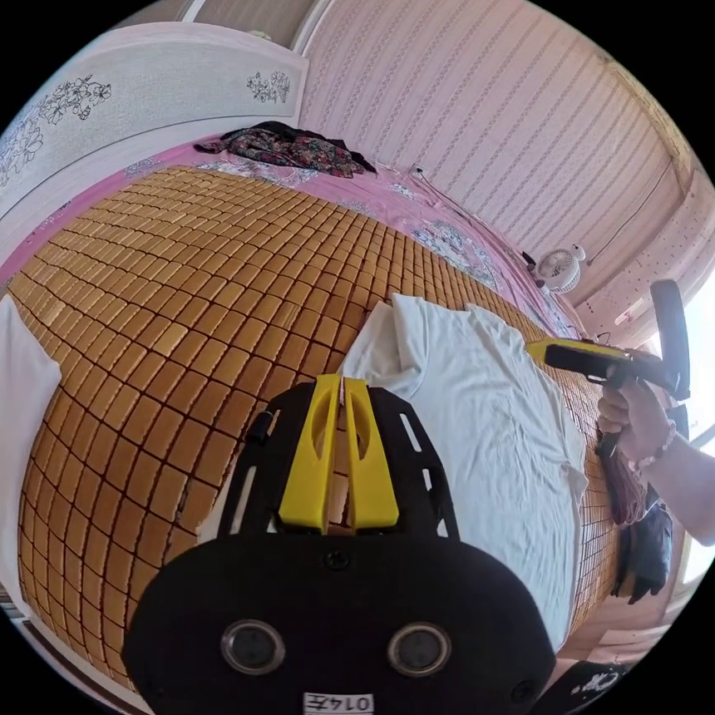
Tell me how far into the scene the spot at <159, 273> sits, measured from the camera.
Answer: 207 mm
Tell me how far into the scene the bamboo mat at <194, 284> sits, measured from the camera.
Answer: 218 mm
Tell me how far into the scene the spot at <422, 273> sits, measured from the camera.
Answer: 419 mm
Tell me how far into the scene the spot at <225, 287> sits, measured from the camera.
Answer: 232 mm
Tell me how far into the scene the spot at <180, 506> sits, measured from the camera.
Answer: 114 mm
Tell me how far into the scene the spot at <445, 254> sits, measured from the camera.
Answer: 545 mm
